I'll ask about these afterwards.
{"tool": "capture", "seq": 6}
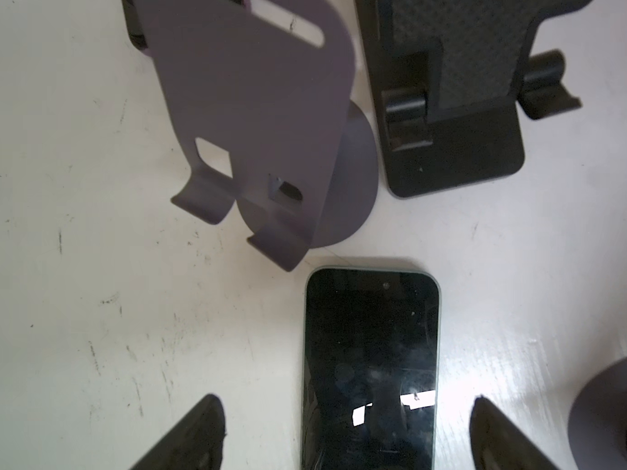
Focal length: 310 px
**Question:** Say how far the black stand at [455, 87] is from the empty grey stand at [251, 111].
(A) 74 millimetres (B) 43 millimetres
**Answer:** A

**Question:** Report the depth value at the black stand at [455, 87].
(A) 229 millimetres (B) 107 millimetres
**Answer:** B

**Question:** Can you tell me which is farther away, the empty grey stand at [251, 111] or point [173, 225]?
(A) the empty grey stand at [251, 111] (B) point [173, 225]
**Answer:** B

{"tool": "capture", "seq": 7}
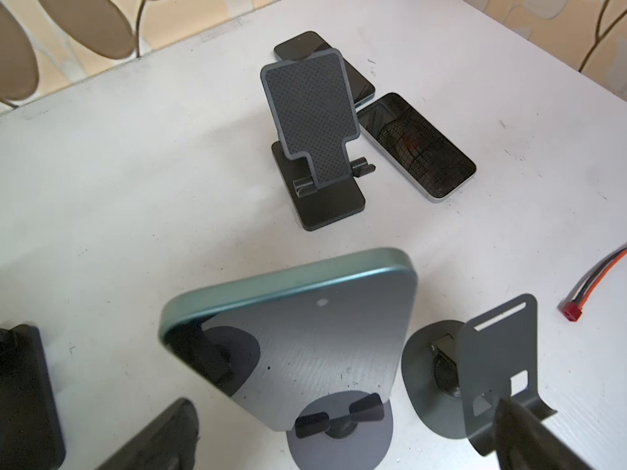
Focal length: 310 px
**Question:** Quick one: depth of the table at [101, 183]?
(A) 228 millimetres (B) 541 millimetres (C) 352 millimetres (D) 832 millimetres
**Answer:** C

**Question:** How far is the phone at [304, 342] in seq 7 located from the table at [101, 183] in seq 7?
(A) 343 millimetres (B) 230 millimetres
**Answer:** A

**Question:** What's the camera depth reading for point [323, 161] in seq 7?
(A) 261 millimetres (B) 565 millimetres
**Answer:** A

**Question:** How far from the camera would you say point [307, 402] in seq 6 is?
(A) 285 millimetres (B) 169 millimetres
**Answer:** B

